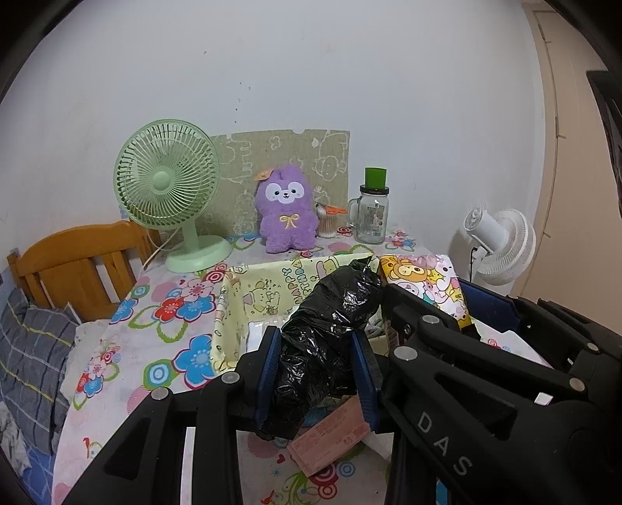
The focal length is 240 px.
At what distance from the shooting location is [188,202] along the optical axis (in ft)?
1.27

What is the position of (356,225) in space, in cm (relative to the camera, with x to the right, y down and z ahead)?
(10.9, -11.7, 58.8)

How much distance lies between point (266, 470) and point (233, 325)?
0.15 meters

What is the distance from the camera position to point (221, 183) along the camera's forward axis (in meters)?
0.57

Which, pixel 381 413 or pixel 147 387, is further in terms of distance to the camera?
pixel 147 387

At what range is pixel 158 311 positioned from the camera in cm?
35.7

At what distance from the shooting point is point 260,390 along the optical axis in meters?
0.07

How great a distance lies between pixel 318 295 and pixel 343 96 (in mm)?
619

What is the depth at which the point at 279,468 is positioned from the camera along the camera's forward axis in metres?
0.16

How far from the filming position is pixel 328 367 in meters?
0.11

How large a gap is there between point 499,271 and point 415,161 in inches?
17.69

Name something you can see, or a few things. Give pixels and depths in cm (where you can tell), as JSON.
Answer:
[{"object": "crumpled black plastic bag roll", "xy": [330, 330], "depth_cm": 11.5}, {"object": "pale yellow fabric basket", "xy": [233, 307]}]

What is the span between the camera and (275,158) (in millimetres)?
571

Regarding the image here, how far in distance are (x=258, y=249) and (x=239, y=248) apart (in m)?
0.05

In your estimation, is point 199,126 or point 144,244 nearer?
point 199,126

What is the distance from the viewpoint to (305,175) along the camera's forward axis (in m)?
0.61

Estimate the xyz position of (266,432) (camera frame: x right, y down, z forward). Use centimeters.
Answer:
(-2.2, 7.5, 9.2)

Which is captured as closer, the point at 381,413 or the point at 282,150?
the point at 381,413
